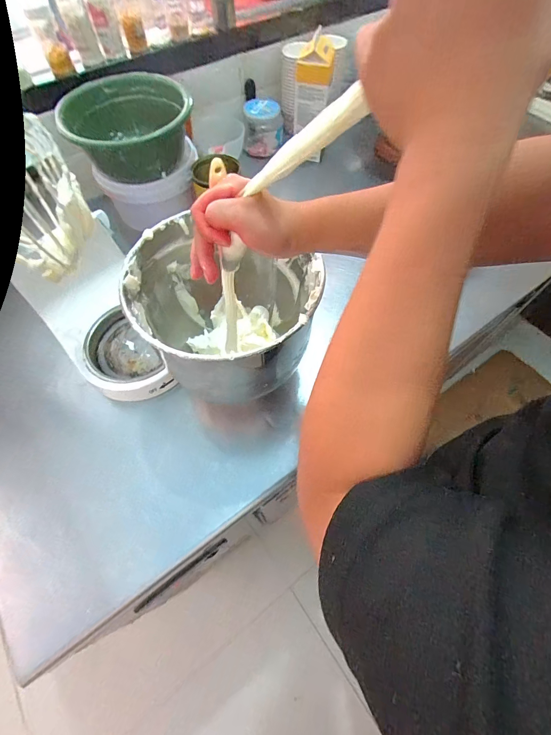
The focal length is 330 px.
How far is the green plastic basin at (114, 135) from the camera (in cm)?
61.6
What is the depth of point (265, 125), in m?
0.786
